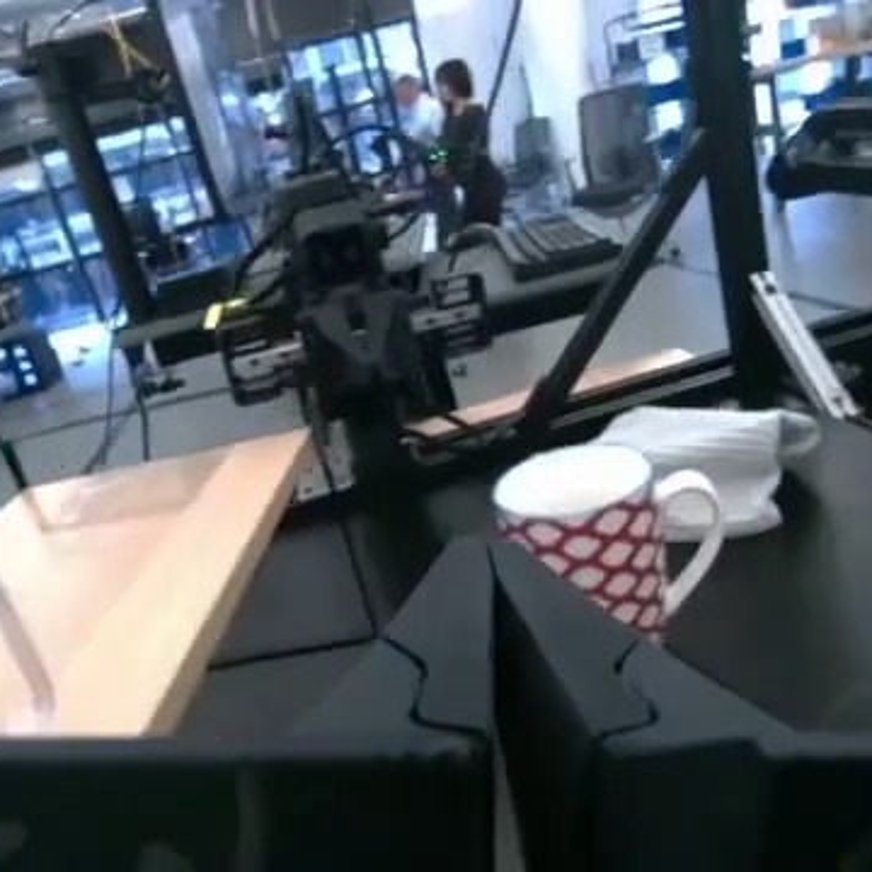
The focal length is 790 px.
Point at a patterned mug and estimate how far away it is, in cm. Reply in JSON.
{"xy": [584, 500], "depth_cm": 38.5}
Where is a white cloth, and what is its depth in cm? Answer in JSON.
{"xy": [735, 446], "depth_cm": 52.6}
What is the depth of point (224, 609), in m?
0.31
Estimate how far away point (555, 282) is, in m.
1.10
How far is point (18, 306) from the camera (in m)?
4.86
